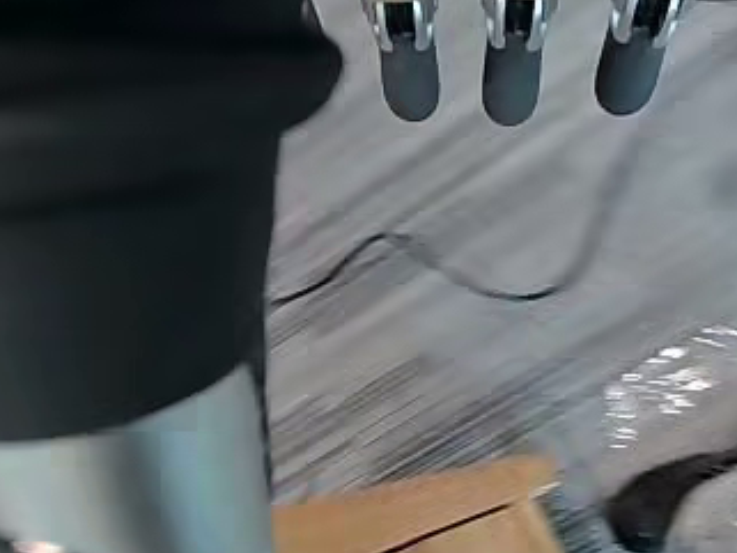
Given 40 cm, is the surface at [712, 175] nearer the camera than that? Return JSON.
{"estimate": false}

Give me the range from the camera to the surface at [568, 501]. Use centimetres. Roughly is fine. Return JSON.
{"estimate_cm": 80}

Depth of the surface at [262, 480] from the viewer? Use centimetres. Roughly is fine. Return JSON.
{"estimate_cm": 9}

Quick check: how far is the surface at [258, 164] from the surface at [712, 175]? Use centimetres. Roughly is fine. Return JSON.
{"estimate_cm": 80}

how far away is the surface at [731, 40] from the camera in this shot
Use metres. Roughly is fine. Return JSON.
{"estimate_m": 0.75}

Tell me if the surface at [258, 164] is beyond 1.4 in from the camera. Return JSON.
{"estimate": true}

